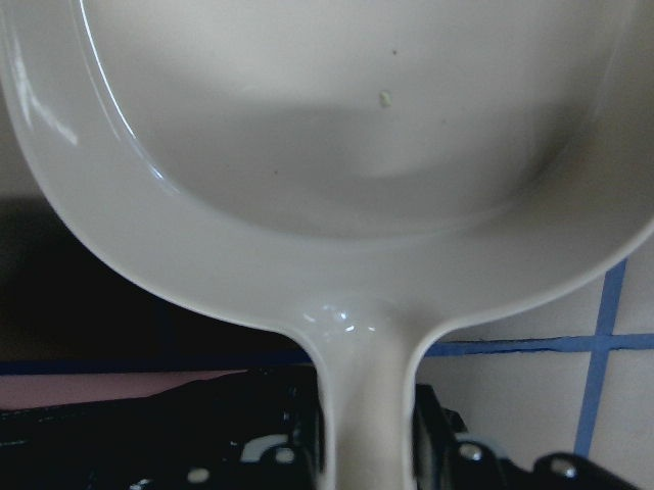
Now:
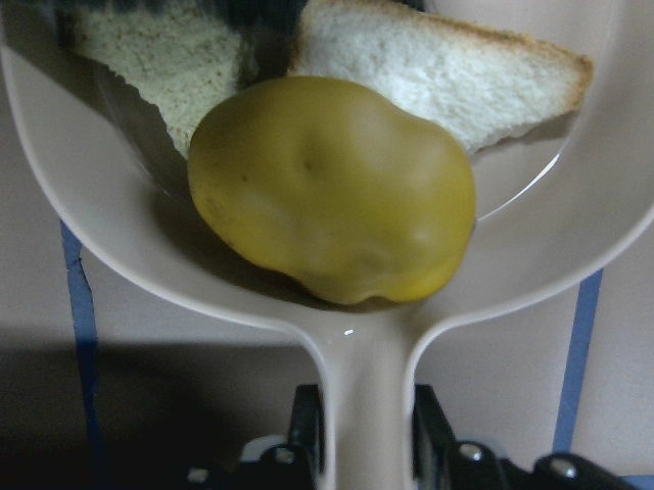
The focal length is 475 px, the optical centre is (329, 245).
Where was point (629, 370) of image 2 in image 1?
out of view
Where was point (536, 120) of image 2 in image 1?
out of view
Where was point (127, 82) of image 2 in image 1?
out of view
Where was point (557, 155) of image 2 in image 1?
out of view
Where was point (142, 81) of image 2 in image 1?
out of view
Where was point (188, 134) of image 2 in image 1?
out of view
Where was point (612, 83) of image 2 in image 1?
out of view
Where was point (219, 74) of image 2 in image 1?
out of view
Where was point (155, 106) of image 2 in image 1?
out of view
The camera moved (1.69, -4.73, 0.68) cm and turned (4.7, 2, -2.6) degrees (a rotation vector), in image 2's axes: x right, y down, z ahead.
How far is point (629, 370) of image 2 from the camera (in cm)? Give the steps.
Same point in image 1: out of view, so can't triangulate
Depth ≈ 23.9 cm
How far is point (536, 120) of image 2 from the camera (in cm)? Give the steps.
Same point in image 1: out of view, so can't triangulate
Depth ≈ 16.5 cm
